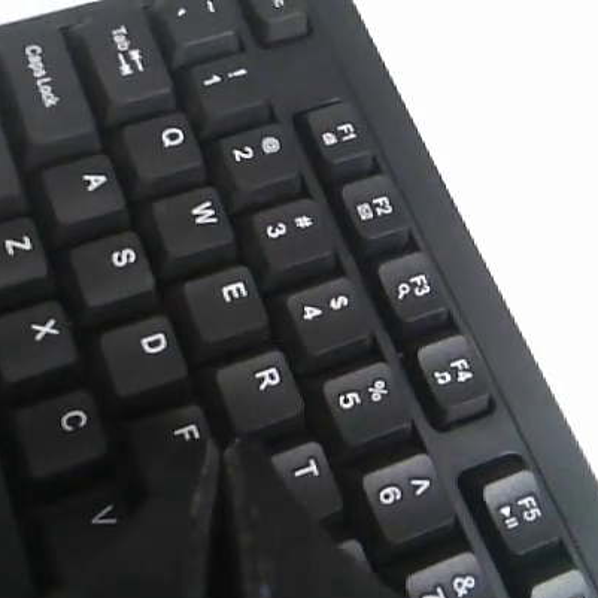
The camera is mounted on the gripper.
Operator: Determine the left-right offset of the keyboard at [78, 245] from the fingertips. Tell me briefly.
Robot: 0.028m to the left to line up with the keyboard at [78, 245].
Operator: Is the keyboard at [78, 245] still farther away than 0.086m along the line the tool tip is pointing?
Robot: No.
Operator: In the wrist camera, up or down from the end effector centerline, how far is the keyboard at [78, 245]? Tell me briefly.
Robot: The keyboard at [78, 245] is 0.037m up.
